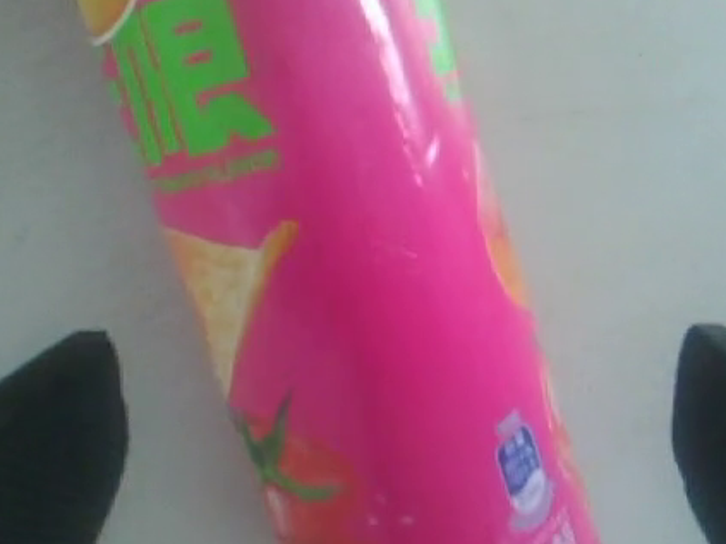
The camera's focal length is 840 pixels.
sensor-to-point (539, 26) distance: 209 mm
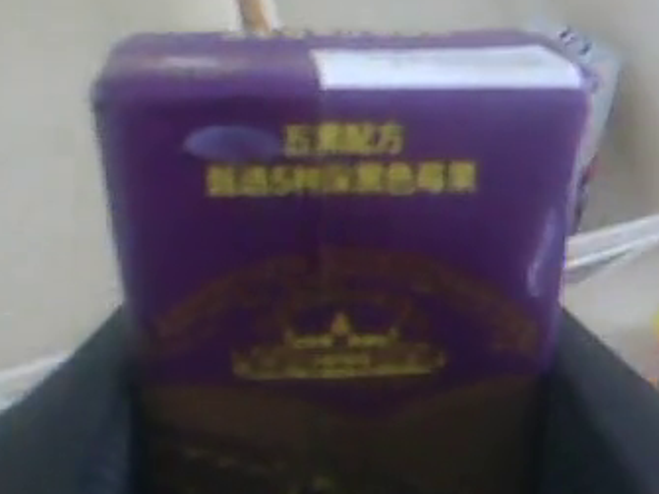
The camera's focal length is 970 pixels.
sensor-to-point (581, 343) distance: 104 mm
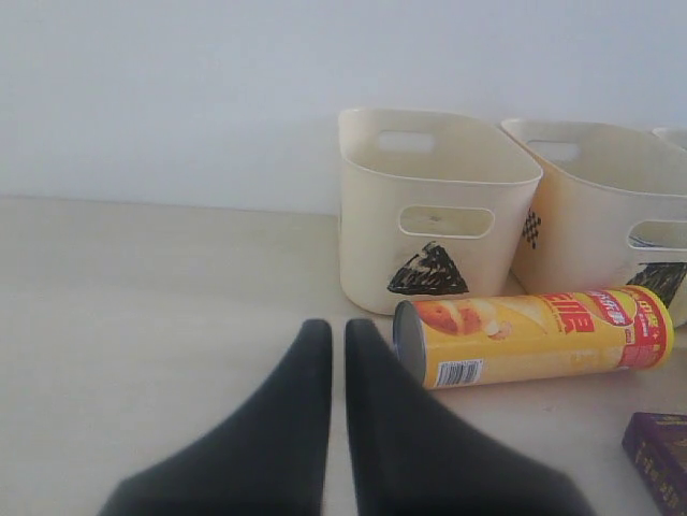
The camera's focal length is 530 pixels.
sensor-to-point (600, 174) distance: 653 mm
